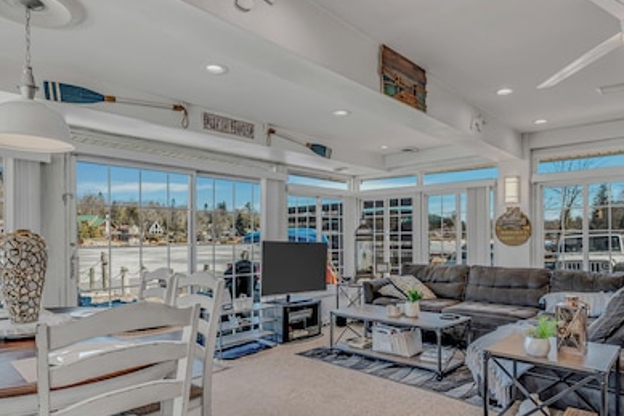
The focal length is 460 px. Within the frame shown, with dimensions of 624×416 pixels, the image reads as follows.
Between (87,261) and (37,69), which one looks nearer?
(37,69)

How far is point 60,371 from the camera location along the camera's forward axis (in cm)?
129

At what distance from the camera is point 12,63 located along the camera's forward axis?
9.92 feet

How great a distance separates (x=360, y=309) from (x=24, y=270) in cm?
337

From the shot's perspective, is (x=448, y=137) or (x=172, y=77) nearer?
(x=172, y=77)

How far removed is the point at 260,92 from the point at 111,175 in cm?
175

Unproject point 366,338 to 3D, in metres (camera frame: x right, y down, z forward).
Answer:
(0.57, 1.38, 4.78)

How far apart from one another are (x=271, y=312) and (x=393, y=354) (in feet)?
5.95

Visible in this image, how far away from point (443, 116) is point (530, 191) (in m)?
2.46

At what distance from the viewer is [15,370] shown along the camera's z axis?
5.20 feet

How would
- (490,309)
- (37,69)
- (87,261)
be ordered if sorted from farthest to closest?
(490,309), (87,261), (37,69)

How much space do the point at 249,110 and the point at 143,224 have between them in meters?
1.61

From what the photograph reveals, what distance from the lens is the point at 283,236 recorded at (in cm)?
599

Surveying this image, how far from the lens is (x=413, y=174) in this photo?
274 inches

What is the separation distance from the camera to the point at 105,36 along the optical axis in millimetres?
2737

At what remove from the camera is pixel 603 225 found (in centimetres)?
525

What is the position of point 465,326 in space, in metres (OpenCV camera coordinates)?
(1.64, 1.28, 4.86)

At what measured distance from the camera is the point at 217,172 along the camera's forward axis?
5327 mm

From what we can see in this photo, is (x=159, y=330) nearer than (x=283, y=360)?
Yes

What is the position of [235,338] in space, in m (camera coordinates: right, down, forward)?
(-0.92, 1.54, 5.32)

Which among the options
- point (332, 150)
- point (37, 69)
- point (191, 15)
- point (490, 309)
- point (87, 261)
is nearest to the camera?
point (191, 15)

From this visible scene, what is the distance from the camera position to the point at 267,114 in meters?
4.60

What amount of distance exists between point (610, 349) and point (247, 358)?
3.18 metres
